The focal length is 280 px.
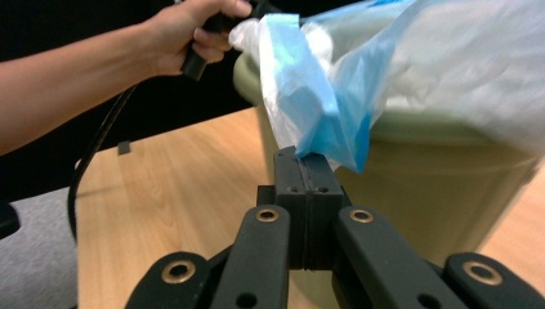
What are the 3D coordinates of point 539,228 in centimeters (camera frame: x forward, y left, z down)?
(30.1, -28.8, 8.0)

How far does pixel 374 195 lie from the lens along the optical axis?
0.516 ft

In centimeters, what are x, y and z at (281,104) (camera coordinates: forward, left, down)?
(12.3, -0.4, -2.2)

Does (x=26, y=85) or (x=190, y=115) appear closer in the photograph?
(x=26, y=85)

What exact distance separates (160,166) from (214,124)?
0.531ft

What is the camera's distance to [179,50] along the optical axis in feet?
0.991

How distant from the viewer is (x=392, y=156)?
124mm

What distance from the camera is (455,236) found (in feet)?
0.548

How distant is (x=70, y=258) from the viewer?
115.6 cm

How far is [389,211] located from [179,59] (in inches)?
10.40

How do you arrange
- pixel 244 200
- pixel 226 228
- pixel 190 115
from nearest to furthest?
pixel 226 228 → pixel 244 200 → pixel 190 115

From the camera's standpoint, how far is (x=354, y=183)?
15.8 cm

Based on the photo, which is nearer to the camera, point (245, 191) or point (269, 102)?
point (269, 102)

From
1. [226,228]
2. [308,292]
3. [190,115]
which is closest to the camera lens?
[308,292]

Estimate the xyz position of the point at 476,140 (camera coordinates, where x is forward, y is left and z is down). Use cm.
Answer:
(9.9, -7.3, -0.5)

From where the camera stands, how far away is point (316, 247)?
82 millimetres

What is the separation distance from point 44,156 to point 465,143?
4.434 feet

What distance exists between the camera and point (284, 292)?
0.053 meters

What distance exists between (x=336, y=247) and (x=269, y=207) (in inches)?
0.89

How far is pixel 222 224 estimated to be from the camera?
1.097ft

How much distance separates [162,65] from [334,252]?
0.302 m

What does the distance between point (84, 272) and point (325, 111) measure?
12.52 inches
